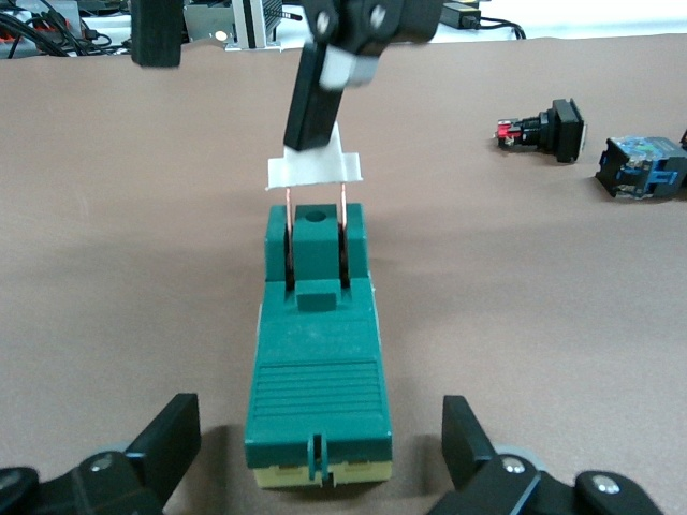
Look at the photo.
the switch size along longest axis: 4 inches
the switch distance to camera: 5 inches
